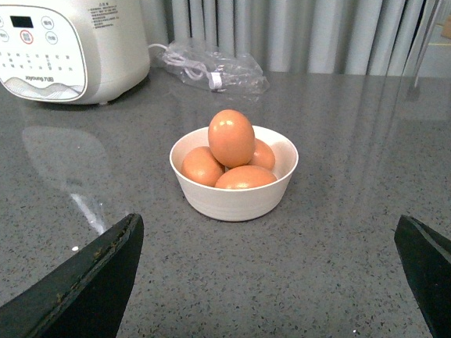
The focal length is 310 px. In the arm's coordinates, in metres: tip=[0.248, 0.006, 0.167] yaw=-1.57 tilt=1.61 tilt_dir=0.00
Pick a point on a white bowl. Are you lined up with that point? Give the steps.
White bowl: at (234, 197)
Where the gripper would land if lowered straight down: below the image
Gap right in the image ~ -0.013 m
Gap up in the image ~ 0.127 m
Image right, in the arm's axes = (cos(yaw), sin(yaw)) = (cos(-1.57), sin(-1.57)) = (0.001, -1.000)
Image up, in the arm's axes = (-sin(yaw), cos(yaw)) = (1.000, 0.001)
Move = gap right * image right + gap up * image up = -0.013 * (0.001, -1.000) + 0.127 * (1.000, 0.001) = (0.127, 0.013) m
Target = tip + move = (0.248, 0.006) + (0.127, 0.013) = (0.375, 0.019) m
Length of the move = sqrt(0.127**2 + 0.013**2) = 0.128 m
Lined up (within 0.02 m)? 0.128 >= 0.02, so no
